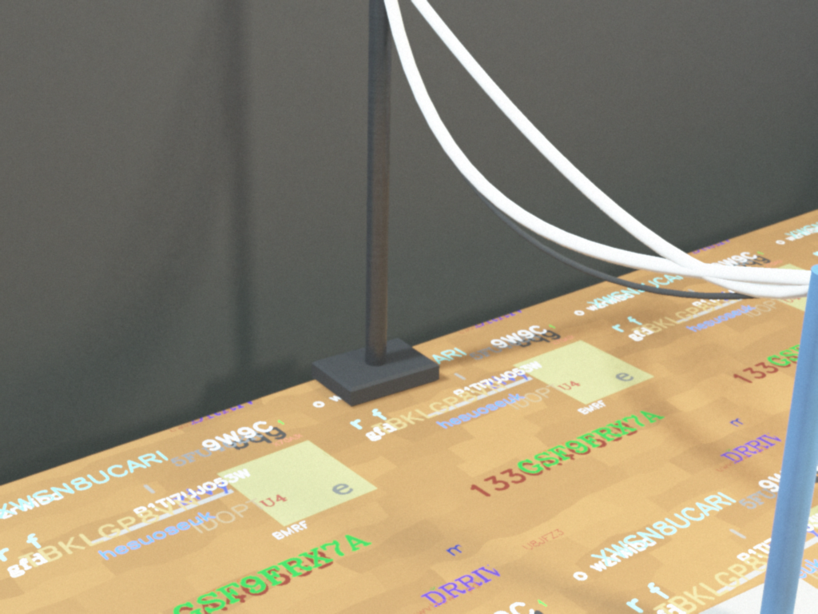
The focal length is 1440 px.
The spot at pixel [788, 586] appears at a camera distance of 28.4 in.
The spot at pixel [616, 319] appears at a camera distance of 44.4 in.
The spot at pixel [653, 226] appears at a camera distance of 55.0 in.
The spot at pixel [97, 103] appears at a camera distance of 38.2 in.
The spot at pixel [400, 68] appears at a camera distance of 44.4 in.
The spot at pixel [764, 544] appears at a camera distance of 33.4 in.
